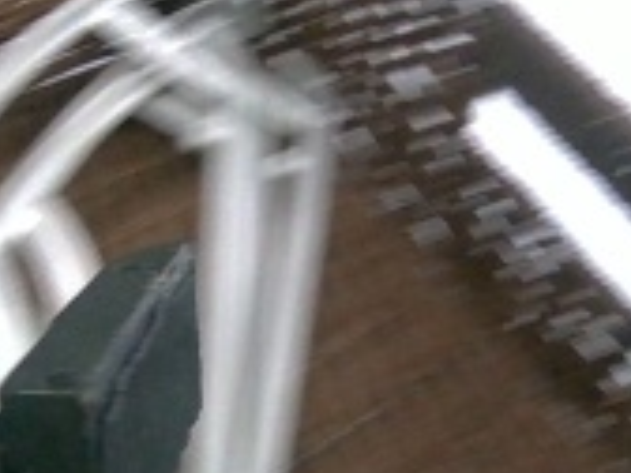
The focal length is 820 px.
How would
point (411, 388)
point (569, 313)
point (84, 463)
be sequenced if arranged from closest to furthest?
point (84, 463) < point (569, 313) < point (411, 388)

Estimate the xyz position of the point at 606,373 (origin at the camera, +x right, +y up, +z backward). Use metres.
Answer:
(0.089, -0.042, -0.242)

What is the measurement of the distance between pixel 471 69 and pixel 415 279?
0.085 metres

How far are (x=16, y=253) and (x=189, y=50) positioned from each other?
0.329 feet

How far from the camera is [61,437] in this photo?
0.229ft

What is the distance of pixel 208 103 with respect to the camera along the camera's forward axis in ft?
1.031

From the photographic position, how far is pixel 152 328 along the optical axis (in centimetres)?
8.3

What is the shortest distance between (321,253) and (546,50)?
11.7cm

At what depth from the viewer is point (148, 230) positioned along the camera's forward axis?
29.7 cm

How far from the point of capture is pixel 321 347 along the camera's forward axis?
0.273 m

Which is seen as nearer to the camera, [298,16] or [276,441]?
[276,441]

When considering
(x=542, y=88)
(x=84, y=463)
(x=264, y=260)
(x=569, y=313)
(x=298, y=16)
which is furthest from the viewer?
(x=298, y=16)

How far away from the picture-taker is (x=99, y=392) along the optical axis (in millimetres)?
71

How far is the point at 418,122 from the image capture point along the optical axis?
271 millimetres

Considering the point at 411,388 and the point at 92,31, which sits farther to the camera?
the point at 92,31

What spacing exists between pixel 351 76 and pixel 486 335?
105mm

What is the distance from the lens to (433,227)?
289 mm

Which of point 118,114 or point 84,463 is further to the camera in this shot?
point 118,114

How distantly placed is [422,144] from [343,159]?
51 mm

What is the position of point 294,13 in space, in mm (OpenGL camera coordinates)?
(-7, 86, -314)

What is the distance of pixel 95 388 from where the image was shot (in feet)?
0.233

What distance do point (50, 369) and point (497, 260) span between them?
0.690ft

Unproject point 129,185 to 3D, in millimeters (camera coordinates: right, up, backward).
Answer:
(-69, 19, -308)
